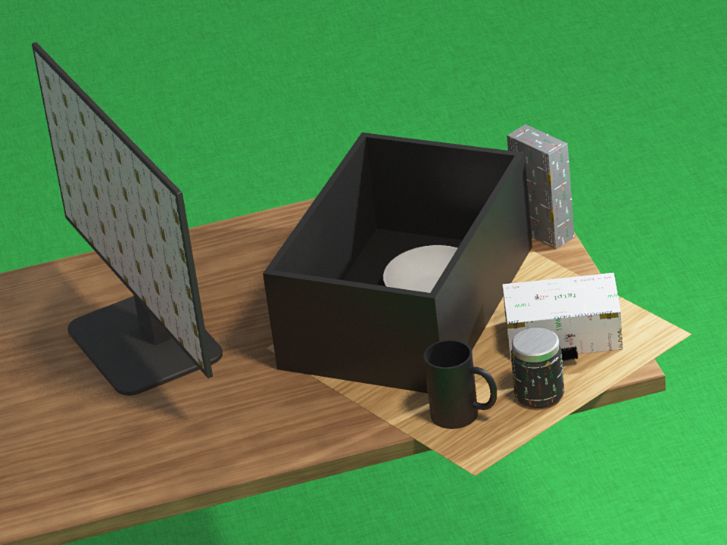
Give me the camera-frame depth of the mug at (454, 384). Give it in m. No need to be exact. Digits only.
3.9

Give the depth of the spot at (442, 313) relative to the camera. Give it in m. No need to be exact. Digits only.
4.0

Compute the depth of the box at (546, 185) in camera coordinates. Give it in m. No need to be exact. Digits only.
4.3

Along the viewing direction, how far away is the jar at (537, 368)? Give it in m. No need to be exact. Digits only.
4.0

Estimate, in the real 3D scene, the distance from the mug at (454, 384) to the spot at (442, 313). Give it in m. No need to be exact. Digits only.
0.1

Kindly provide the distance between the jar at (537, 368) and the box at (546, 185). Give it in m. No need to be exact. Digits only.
0.4

